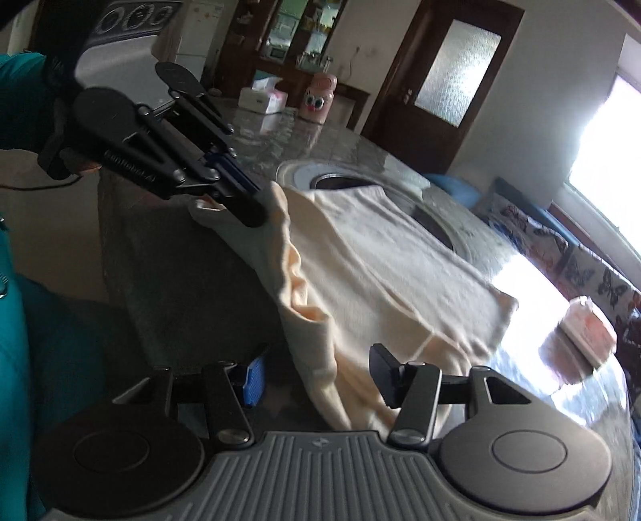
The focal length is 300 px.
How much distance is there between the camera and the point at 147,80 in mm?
148

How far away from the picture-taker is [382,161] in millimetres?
675

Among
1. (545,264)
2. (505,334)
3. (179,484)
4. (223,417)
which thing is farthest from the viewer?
(545,264)

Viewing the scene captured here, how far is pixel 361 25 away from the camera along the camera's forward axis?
2.023 m

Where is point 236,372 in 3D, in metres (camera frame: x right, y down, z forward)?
(-0.028, 0.032, 0.093)

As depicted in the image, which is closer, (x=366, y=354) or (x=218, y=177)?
(x=218, y=177)

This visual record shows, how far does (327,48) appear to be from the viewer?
2.334 m

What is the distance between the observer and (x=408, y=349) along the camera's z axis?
8.03 inches

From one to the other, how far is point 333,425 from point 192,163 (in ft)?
0.543

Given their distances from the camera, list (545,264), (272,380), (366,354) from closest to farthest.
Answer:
(272,380)
(366,354)
(545,264)

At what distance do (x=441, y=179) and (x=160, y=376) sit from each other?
159.2cm

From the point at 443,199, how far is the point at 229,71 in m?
4.402

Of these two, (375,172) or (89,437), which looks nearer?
(89,437)

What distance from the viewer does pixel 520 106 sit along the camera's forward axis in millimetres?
1461

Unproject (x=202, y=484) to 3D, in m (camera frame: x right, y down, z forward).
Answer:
(-0.022, 0.037, 0.041)

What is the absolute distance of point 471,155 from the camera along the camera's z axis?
1.828m

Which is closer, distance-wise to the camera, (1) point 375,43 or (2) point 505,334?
(2) point 505,334

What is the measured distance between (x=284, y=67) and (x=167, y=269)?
93.37 inches

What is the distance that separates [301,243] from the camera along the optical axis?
0.268 metres

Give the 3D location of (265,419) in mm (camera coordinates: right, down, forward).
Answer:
(-29, 75, 143)

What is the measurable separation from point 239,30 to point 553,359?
504.4cm

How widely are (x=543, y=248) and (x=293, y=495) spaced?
197.1 centimetres

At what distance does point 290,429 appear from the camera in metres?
0.141
